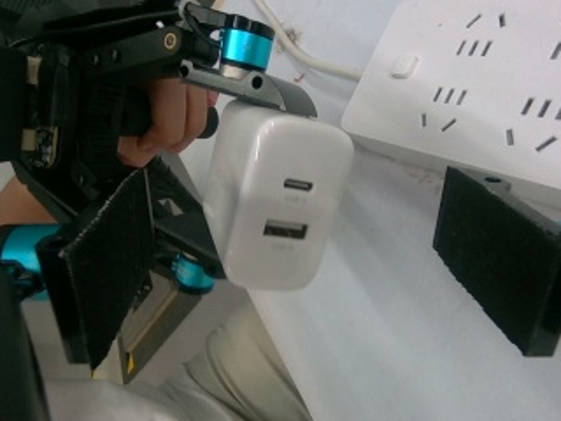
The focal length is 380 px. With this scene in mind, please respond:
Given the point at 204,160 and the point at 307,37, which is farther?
the point at 204,160

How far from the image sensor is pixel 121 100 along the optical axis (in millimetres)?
160

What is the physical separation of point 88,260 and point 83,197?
9.2 cm

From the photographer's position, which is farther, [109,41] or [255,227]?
[109,41]

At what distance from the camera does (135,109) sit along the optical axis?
18.4 cm

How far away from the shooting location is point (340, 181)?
0.099m

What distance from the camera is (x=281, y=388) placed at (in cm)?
40.9

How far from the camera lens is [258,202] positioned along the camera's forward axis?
9.7 cm

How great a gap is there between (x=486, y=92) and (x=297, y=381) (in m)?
0.192

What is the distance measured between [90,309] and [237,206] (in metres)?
0.041

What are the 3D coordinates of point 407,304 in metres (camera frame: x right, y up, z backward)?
(0.067, -0.050, -0.205)

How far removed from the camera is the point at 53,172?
0.155 meters

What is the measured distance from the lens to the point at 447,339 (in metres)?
0.186

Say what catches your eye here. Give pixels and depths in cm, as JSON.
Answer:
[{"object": "white power strip", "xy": [525, 97], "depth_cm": 16.6}]

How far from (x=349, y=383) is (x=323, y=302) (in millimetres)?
49

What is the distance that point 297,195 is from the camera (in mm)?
98

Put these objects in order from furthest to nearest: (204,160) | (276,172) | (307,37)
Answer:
1. (204,160)
2. (307,37)
3. (276,172)

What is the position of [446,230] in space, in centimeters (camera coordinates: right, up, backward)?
(4.7, -0.6, -10.9)
